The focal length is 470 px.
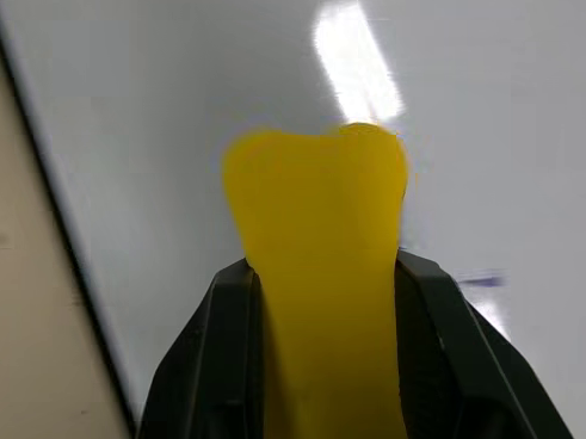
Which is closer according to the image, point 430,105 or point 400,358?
point 400,358

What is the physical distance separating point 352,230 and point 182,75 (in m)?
0.062

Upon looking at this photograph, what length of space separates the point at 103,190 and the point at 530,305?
0.346 ft

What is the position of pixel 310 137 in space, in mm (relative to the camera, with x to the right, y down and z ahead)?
(3, -15, 88)

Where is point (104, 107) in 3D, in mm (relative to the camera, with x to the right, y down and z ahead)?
(-48, -28, 119)

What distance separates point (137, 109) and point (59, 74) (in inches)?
0.95

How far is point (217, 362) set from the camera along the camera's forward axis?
0.064m

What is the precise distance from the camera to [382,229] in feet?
0.287

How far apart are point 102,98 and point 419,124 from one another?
7.9 cm

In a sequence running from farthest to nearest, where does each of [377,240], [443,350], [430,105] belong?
[430,105]
[377,240]
[443,350]

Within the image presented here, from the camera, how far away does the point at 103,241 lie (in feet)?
0.383

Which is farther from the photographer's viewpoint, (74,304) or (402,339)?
(74,304)

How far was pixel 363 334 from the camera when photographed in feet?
0.278

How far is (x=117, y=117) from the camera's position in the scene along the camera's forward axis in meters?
0.118

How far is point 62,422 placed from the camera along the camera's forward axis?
0.108 metres

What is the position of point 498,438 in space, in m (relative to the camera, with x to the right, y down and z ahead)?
(0.027, 0.029, 0.061)

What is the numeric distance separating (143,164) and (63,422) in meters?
0.065

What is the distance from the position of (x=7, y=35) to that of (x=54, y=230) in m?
0.054

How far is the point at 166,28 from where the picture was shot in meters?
0.119

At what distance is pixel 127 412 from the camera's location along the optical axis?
0.116m

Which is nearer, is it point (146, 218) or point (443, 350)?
point (443, 350)

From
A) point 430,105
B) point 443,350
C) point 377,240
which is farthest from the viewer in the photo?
point 430,105

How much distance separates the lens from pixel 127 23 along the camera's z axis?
120 mm
